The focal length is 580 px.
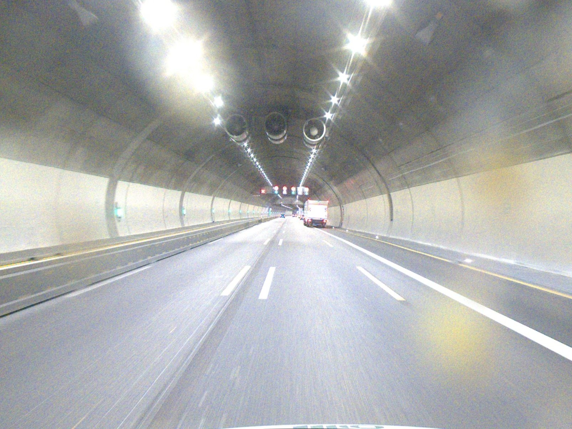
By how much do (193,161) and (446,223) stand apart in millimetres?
25333

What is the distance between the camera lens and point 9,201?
19978mm

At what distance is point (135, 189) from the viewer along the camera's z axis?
35565 mm

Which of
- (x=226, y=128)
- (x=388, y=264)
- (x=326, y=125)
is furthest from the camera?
(x=326, y=125)

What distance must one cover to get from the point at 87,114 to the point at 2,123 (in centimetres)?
517

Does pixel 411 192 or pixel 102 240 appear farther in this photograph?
pixel 411 192

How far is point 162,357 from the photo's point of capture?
20.0 ft

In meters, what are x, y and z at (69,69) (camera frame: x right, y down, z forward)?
(-7.02, -4.50, 19.01)

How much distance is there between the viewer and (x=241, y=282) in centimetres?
1263

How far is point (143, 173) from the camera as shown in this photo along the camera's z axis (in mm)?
36033

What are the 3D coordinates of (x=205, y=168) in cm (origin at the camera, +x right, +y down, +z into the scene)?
(-739, -402, 5345)

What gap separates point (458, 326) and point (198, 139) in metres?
35.0

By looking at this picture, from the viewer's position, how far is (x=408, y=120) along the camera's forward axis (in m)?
25.7

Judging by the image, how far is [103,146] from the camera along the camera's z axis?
88.4ft

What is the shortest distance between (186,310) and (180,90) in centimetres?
2067

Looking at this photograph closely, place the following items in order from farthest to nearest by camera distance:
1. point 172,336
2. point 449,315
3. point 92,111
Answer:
point 92,111 → point 449,315 → point 172,336

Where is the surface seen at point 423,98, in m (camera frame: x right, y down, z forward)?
(5.21, -4.19, 21.61)

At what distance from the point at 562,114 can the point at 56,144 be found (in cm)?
1765

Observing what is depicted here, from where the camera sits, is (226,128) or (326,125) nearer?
(226,128)

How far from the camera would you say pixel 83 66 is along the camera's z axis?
1947 centimetres

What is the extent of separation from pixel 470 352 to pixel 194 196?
51.7 metres

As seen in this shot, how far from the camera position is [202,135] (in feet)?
134

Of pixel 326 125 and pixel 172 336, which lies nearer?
pixel 172 336
